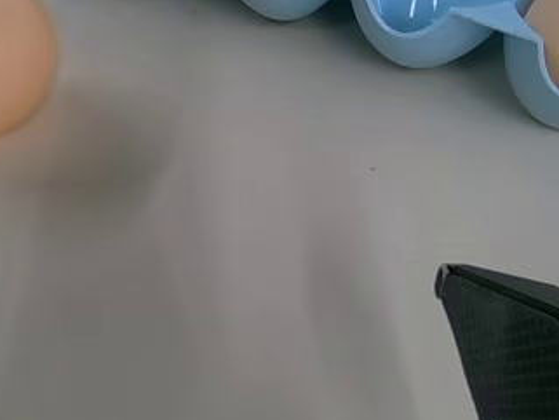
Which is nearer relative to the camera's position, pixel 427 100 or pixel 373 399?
pixel 373 399

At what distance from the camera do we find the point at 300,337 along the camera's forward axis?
0.152m

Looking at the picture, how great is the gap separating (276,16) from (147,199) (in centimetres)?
9.9

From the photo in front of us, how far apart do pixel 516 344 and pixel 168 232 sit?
10.2cm

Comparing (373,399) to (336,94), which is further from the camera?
(336,94)

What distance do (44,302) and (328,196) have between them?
7.8cm

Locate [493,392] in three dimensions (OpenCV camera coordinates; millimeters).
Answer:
(27, 24, 93)

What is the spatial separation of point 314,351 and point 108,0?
0.534 ft

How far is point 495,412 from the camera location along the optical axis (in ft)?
0.304

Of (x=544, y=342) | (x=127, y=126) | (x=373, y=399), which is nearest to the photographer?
(x=544, y=342)

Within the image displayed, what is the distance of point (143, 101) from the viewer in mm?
208

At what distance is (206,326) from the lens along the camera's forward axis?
0.498 feet

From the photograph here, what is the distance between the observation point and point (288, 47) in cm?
23.1

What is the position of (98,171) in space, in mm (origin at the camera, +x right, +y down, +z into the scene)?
(-50, -11, 186)

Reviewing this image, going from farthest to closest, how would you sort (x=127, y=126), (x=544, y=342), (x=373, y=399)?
(x=127, y=126), (x=373, y=399), (x=544, y=342)

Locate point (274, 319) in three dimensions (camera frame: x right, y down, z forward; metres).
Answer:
(-0.001, 0.025, 0.155)

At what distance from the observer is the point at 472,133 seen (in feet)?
0.669

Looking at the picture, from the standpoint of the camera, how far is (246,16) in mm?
244

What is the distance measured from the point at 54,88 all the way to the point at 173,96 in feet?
0.124

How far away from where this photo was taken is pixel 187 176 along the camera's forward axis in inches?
7.35

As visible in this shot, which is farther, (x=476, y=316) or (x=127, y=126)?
(x=127, y=126)

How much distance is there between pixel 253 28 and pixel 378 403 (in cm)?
14.2

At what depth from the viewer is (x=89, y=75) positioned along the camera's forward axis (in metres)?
0.215
